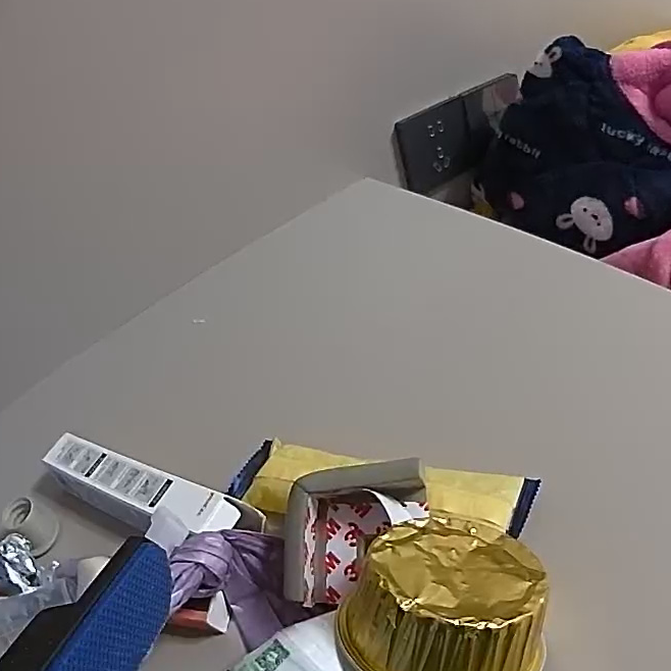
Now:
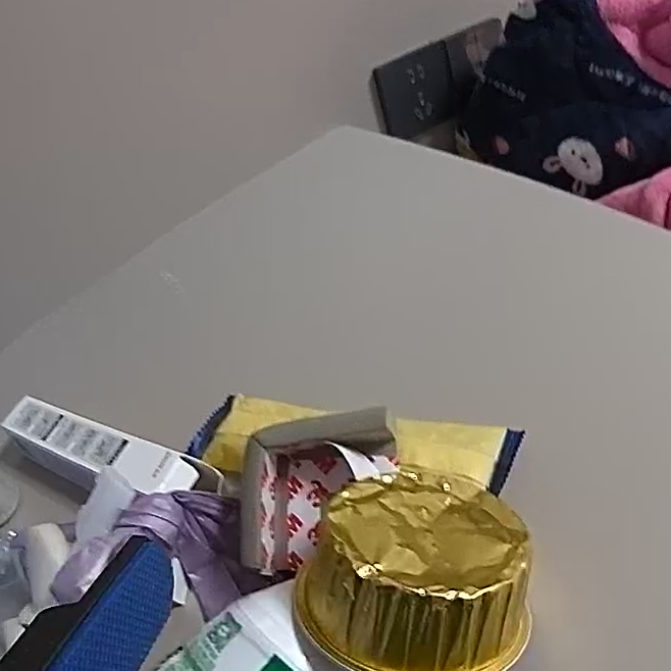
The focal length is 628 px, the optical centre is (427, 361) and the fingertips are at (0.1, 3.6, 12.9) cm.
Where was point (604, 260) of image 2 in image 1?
[612, 319]
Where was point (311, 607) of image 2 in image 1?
[354, 635]
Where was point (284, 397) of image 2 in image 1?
[318, 444]
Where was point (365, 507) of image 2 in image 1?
[402, 548]
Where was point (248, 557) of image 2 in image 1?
[291, 591]
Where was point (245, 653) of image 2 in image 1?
out of view
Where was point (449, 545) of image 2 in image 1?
[476, 582]
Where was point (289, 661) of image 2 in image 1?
out of view
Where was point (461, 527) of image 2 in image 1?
[487, 567]
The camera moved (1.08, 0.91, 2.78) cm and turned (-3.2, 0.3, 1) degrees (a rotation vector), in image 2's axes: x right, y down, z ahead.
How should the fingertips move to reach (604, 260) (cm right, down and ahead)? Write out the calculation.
Match in image 1: (612, 319)
Lens distortion: too large to triangulate
Estimated depth ≈ 34.4 cm
Right of the camera ≈ 10.0 cm
Down from the camera ≈ -5.7 cm
From the fingertips = (right, down, depth) - fingertips = (10.0, -5.7, 34.4) - (0.1, 3.6, 12.9) = (9.9, -9.3, 21.5) cm
Between the fingers? no
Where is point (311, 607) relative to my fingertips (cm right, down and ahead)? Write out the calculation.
Match in image 1: (354, 635)
Lens distortion: noticeable, but triangulation still works here
Corrected for the turn = (354, 635) rotated by (3.2, -0.3, -1) degrees = (357, 596)
Disparity in x = 357 - 311 = 46 px
Pixels from centre = 357 - 427 = -70 px
Depth = (focal length · move right - pixels from centre · move ahead) / disparity = (628 · 1.08 - (-70) · 2.78) / 46 = (678.24 - (-194.6)) / 46 = 872.84 / 46 = 19.0 cm
Right of the camera ≈ -3.8 cm
Down from the camera ≈ 8.0 cm
From the fingertips = (right, down, depth) - fingertips = (-3.8, 8.0, 19.0) - (0.1, 3.6, 12.9) = (-3.9, 4.4, 6.1) cm
Between the fingers? no
